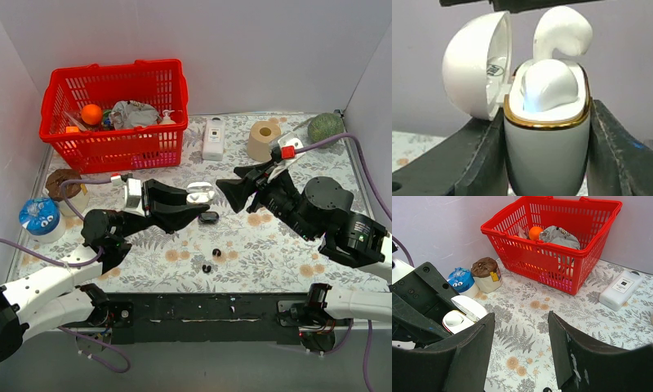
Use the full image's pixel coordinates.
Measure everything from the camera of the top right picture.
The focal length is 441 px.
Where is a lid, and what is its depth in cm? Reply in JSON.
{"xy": [475, 74], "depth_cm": 11.1}
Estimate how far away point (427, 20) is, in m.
0.772
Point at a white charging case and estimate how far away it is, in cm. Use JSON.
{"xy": [546, 153], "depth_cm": 10.8}
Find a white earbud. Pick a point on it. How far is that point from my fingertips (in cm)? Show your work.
Where the fingertips would meet: at (548, 106), depth ≈ 14.9 cm
White earbud: at (542, 83), depth ≈ 11.0 cm
Forward = object depth - fingertip depth = 11.0 - 14.9 = -3.9 cm
Right of the fingertips ≈ -0.1 cm
Down from the fingertips ≈ -1.0 cm
Distance = sqrt(forward^2 + right^2 + down^2) = sqrt((-3.9)^2 + (-0.1)^2 + (-1.0)^2) = 4.0 cm
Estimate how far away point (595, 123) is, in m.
0.117
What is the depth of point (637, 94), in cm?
78.1
